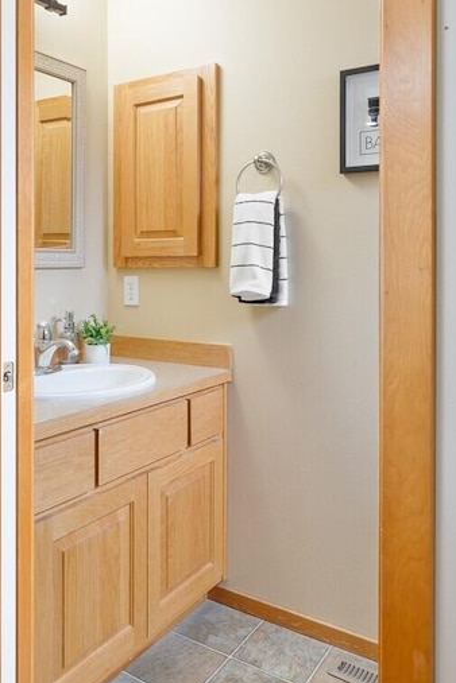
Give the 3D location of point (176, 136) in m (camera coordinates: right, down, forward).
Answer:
(-0.20, -0.79, 2.32)

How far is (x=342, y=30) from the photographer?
6.60 ft

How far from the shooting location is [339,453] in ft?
7.11

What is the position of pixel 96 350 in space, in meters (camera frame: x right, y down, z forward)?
(-0.49, 0.03, 2.28)

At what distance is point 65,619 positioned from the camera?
1.64m

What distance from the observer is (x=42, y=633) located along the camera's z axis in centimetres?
157

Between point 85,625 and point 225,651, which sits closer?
point 85,625

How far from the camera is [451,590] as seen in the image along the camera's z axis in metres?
0.77

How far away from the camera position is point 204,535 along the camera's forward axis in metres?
2.24

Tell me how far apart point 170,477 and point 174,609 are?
0.43 meters

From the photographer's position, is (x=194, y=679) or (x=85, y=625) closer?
(x=85, y=625)

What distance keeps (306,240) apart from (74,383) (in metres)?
0.94

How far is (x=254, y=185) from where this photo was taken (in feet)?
7.33

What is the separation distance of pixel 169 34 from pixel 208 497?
176 cm

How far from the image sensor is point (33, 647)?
1.43 meters

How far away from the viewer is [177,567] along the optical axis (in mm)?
2095

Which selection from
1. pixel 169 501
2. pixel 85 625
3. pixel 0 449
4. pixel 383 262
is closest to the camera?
pixel 383 262

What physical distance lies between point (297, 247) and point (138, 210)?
2.29 feet

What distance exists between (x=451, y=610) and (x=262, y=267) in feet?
4.62

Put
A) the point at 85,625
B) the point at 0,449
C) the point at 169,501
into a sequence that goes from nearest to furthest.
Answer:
the point at 0,449, the point at 85,625, the point at 169,501

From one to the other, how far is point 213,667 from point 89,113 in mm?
2054

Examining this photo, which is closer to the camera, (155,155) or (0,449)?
(0,449)

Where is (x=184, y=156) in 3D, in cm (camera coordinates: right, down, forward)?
(-17, -71, 231)
